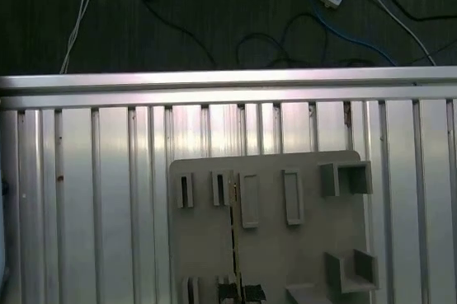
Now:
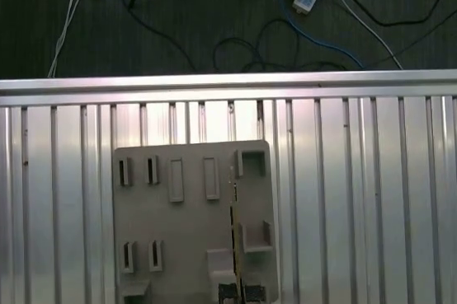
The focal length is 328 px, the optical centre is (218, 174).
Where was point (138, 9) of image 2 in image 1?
[156, 2]
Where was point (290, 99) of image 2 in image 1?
[383, 100]
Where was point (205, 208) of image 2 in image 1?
[285, 236]
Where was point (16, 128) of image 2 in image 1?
[49, 135]
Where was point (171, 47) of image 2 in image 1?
[191, 43]
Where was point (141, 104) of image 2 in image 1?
[203, 105]
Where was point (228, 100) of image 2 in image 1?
[309, 102]
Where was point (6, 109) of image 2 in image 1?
[35, 111]
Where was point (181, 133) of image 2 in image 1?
[253, 142]
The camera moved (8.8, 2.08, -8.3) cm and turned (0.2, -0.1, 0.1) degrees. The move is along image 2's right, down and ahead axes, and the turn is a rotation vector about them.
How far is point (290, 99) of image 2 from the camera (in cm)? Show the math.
In image 1: (383, 100)
Lens distortion: small
With the camera's turn undone = (383, 100) rotated by (-0.2, 0.1, -0.1) degrees = (383, 101)
Shift in x = 383 − 290 = 93 px
Pixels from centre = 383 − 218 = 165 px
Depth = (focal length × move right − pixels from centre × move ahead) / shift = (328 × 8.8 − 165 × (-8.3)) / 93 = (2886.4 − (-1369.5)) / 93 = 4255.9 / 93 = 45.8 cm
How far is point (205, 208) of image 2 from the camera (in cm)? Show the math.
In image 1: (285, 236)
Lens distortion: small
With the camera's turn undone = (285, 236) rotated by (-0.2, 0.1, -0.1) degrees = (286, 237)
Shift in x = 286 − 205 = 81 px
Pixels from centre = 286 − 218 = 68 px
Depth = (focal length × move right − pixels from centre × move ahead) / shift = (328 × 8.8 − 68 × (-8.3)) / 81 = (2886.4 − (-564.4)) / 81 = 3450.8 / 81 = 42.6 cm
